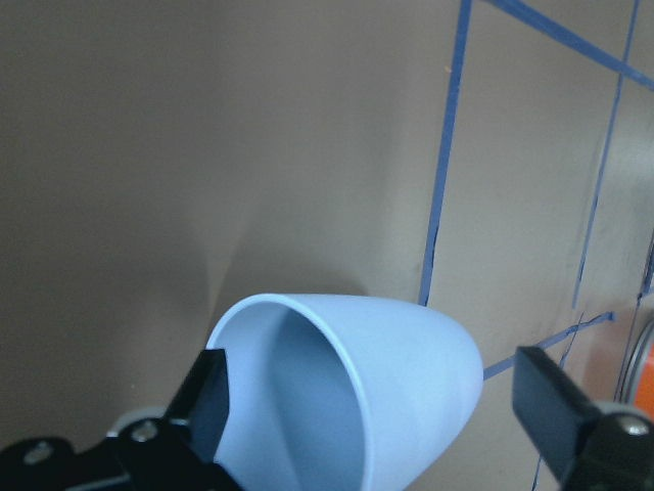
> Please tell me the depth of point column 517, row 439 as seen from the camera. Use cm. Number only.
42.3
> Which sits closer to the camera, point column 544, row 157 or point column 426, row 449, in this frame?
point column 426, row 449
> How far does the camera sit from point column 102, row 134 (cm)? Number only.
14.1
> Of point column 607, row 306 and point column 114, row 104, which lies nearer to the camera?
point column 114, row 104
> From this vantage point, how far off is point column 556, row 51 (cm)? Number only.
31.7
> what is distance between point column 426, row 449 and point column 102, row 134
Use cm. Number only.
13.9
